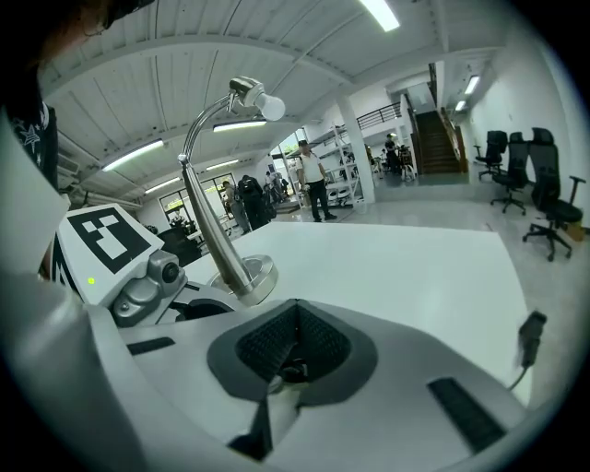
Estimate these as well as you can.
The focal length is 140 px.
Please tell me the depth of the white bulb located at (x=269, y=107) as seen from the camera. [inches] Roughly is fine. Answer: Roughly 8 in.
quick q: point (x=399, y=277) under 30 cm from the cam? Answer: Yep.
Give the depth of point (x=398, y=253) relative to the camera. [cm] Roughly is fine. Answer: Roughly 20 cm.
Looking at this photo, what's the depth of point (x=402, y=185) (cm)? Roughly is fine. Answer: Roughly 270 cm.
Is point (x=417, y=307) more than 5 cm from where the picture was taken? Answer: Yep.
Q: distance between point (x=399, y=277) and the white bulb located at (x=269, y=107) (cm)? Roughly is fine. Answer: Roughly 36 cm.
